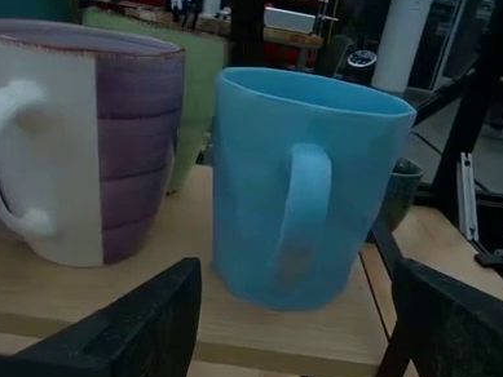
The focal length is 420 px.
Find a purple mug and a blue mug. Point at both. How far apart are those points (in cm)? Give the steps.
Purple mug: at (66, 127), depth: about 15.8 cm
Blue mug: at (310, 131), depth: about 15.0 cm
Offset across the image: about 9.2 cm
Depth offset = 15.8 - 15.0 = 0.8 cm
Distance = sqrt(offset across the image^2 + depth offset^2) = sqrt(9.2^2 + 0.8^2) = 9.2 cm
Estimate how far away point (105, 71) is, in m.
0.15
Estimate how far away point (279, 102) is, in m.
0.15
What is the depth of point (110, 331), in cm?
6.7
